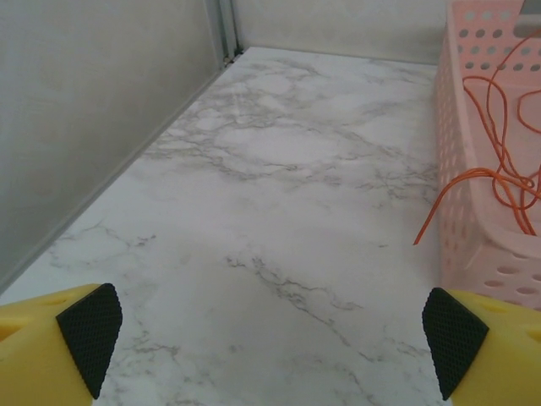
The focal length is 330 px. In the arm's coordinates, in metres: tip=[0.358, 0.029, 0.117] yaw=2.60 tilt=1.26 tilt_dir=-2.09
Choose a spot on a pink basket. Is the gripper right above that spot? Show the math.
Pink basket: pixel (491, 260)
Going straight down, the gripper lands at: (288, 398)
Offset right in the image: about 0.098 m
Offset up in the image: about 0.041 m
Image right, in the arm's axes = (cos(yaw), sin(yaw)) = (cos(2.60), sin(2.60)) = (-0.857, 0.516)
Image up, in the arm's axes = (-sin(yaw), cos(yaw)) = (-0.516, -0.857)
Move = offset right * image right + offset up * image up = 0.098 * (-0.857, 0.516) + 0.041 * (-0.516, -0.857) = (-0.105, 0.015) m
New position = tip + move = (0.358, 0.029) + (-0.105, 0.015) = (0.253, 0.044) m
Length of the move = sqrt((-0.105)^2 + 0.015^2) = 0.106 m
Lined up (within 0.02 m)? 0.106 >= 0.02, so no
